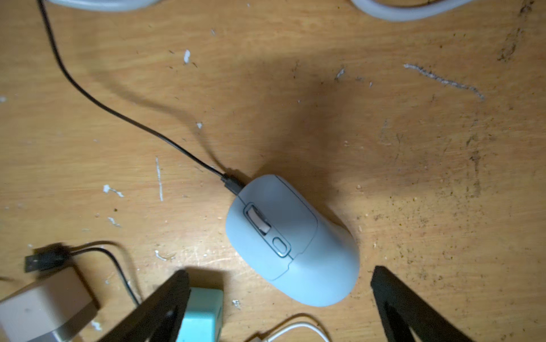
more distant of the spot at 309,134 / the spot at 427,324	the spot at 309,134
Distance (the spot at 240,220, the spot at 309,134)	3.0 inches
the spot at 84,41 depth estimate	5.3 inches
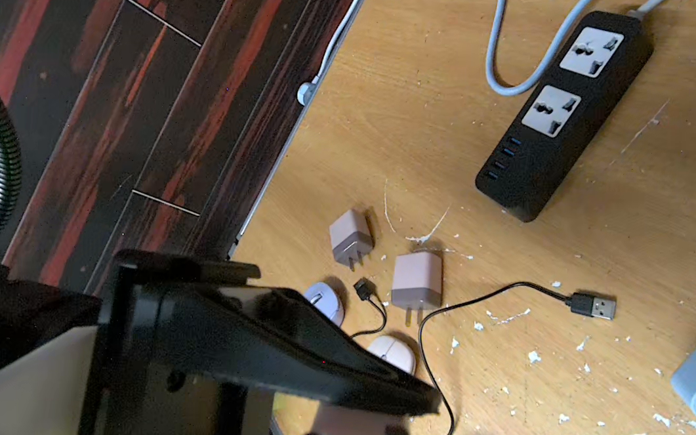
more distant of the spot at 521,31 / the spot at 212,55	the spot at 212,55
Distance (the spot at 224,111, the spot at 521,31)	17.6 inches
the spot at 224,111 depth estimate	27.0 inches
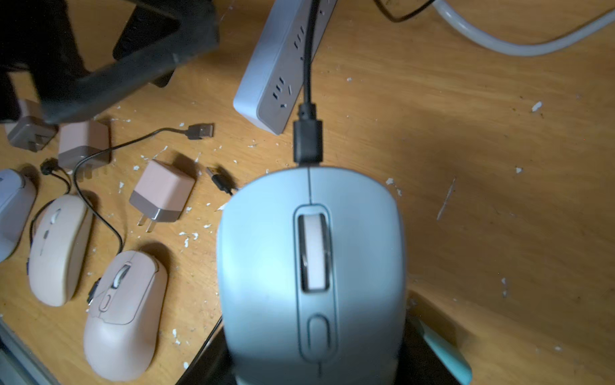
more distant of the spot at 152,200 / the spot at 295,198	the spot at 152,200
Distance (the spot at 136,141, the spot at 152,200)	3.6 inches
the spot at 304,204 depth estimate	2.5 inches
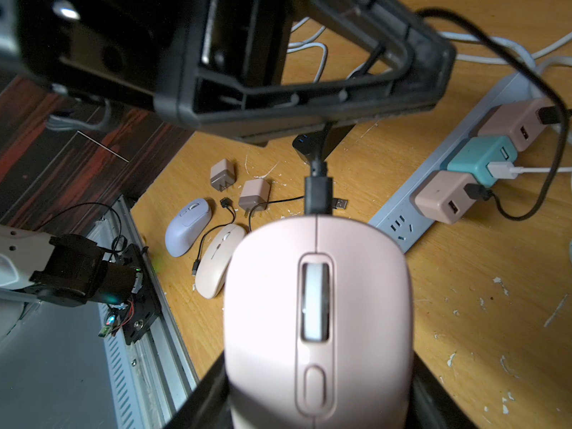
more distant of the spot at 182,165 / the spot at 440,327	the spot at 182,165
Distance (the spot at 215,173, the spot at 197,156)	5.9 inches
the spot at 127,385 depth estimate	15.4 inches
